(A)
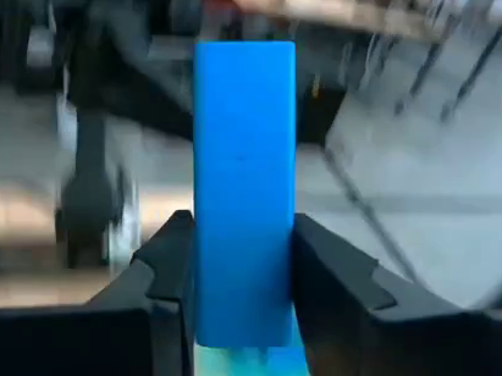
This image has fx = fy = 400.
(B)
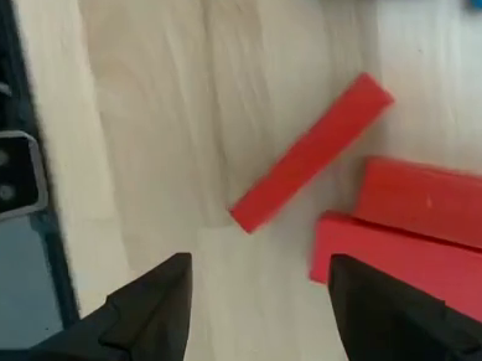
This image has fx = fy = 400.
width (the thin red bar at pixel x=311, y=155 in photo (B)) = 1.4 cm
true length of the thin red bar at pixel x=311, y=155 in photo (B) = 7.6 cm
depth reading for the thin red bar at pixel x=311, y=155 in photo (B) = 15.2 cm
